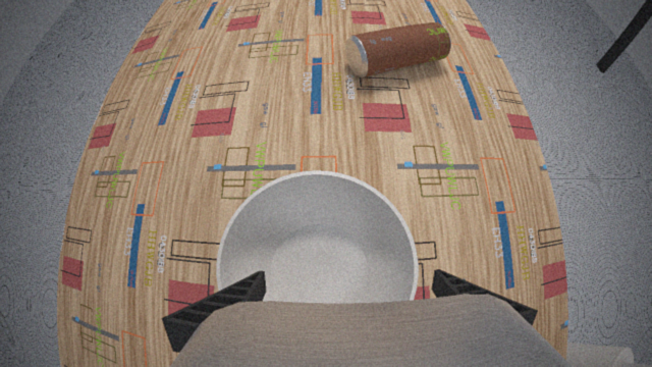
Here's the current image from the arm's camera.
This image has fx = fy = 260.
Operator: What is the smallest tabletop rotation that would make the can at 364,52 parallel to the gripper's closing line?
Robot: 23°.
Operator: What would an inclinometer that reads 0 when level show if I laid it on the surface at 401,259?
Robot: 78°.
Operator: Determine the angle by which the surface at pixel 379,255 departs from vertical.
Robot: 38°.
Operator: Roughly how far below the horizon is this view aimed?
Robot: 69°.
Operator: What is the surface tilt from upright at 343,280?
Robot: 90°.
